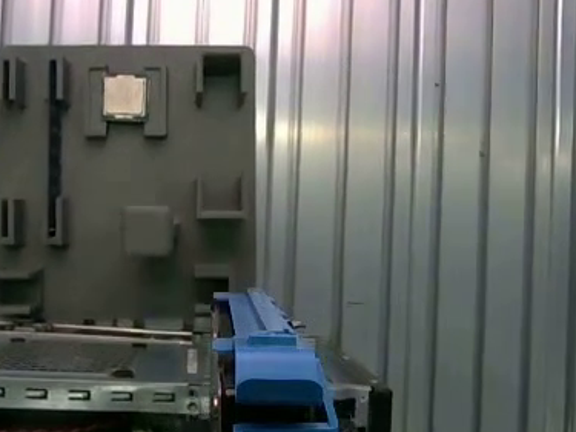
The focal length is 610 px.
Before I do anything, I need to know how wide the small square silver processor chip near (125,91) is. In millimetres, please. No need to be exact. I'd estimate 33 mm.
